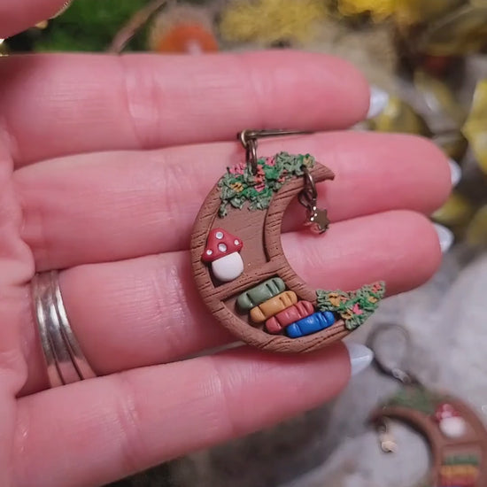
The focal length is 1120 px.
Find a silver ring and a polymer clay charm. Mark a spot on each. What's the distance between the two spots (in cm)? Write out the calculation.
Silver ring: at (57, 333), depth ~ 18.8 cm
Polymer clay charm: at (260, 258), depth ~ 18.6 cm
Offset across the image ~ 3.6 cm
Depth offset = 18.8 - 18.6 = 0.2 cm
Straight-line distance = sqrt(offset across the image**2 + depth offset**2) = sqrt(3.6**2 + 0.2**2) = 3.6 cm
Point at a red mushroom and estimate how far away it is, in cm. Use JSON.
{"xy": [224, 255], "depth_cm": 18.3}
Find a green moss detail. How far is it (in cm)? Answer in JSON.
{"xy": [259, 181], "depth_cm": 18.8}
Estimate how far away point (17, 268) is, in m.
0.189
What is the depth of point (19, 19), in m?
0.180
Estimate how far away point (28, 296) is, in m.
0.191
